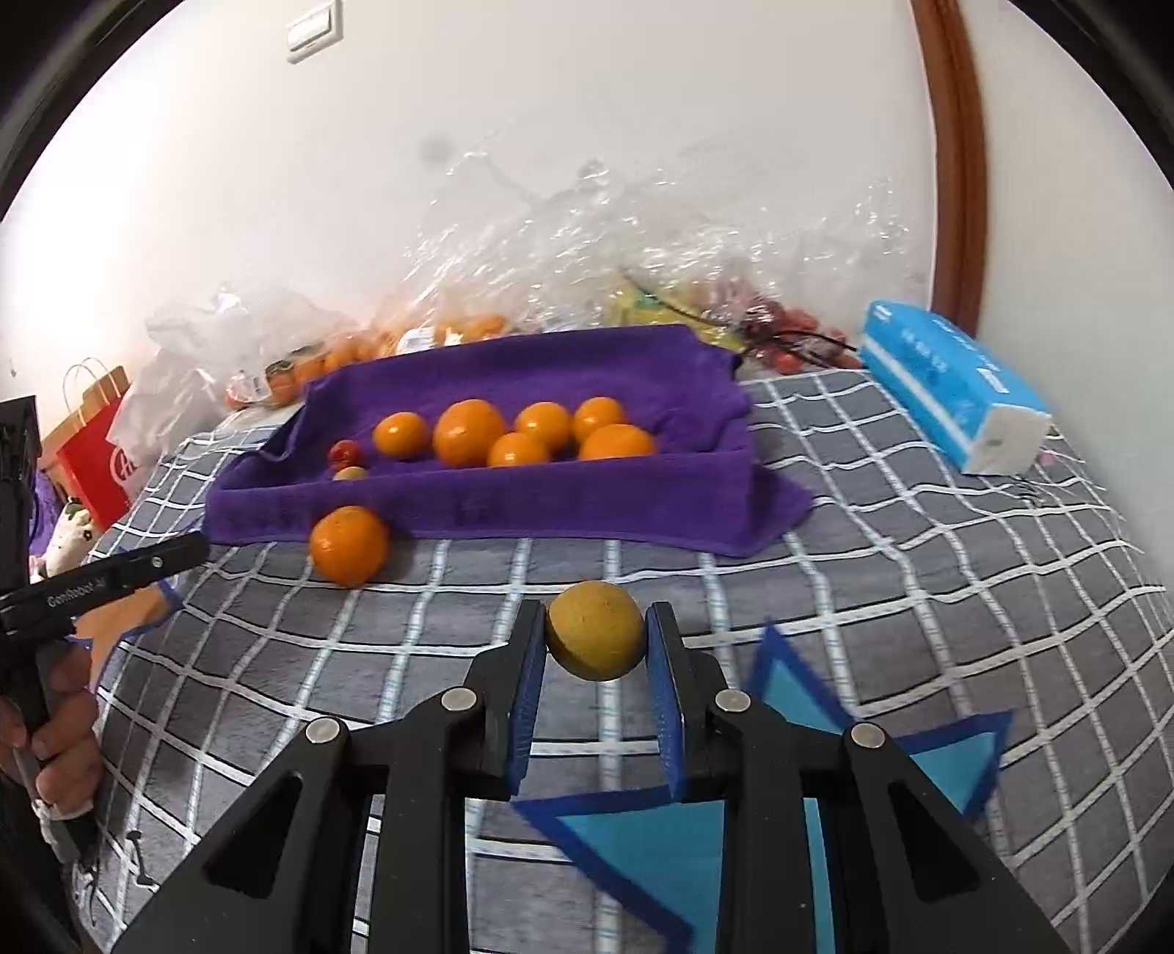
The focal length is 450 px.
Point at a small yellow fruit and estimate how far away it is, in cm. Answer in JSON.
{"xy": [593, 629], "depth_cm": 10.5}
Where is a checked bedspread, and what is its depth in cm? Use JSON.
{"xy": [916, 586], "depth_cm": 15.4}
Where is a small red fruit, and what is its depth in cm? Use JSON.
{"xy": [344, 453], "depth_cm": 27.4}
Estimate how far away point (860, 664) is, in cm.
13.9
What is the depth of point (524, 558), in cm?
21.0
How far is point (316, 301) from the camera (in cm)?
48.9
